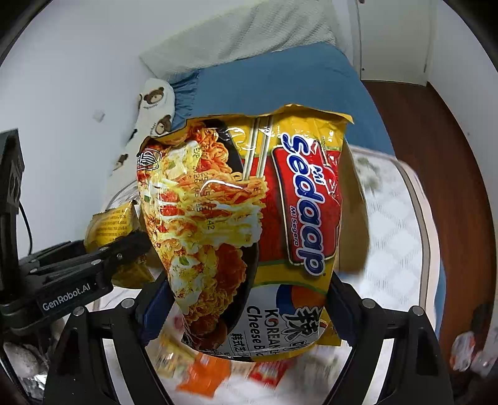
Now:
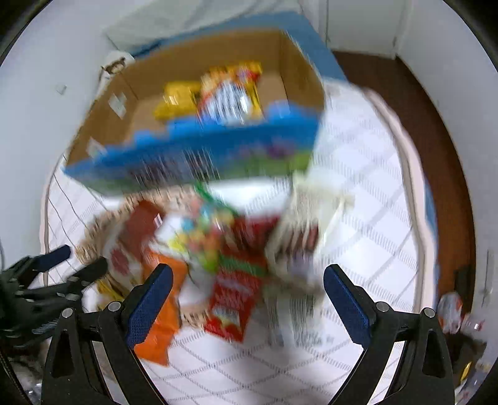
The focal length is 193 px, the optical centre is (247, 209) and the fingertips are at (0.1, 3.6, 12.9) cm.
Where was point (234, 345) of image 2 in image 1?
[268, 388]
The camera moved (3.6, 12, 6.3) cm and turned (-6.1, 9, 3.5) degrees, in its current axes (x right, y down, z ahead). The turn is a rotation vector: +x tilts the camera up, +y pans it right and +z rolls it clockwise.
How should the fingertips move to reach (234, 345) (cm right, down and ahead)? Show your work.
Same point in image 1: (268, 388)
Lens distortion: too large to triangulate
Estimated depth ≈ 20.5 cm
Right of the camera ≈ -1.7 cm
Down from the camera ≈ 17.6 cm
Offset = (right, down, depth) - fingertips = (-1.7, 17.6, 20.5) - (0.1, 3.6, 12.9) = (-1.8, 14.0, 7.6) cm
Between the fingers? no
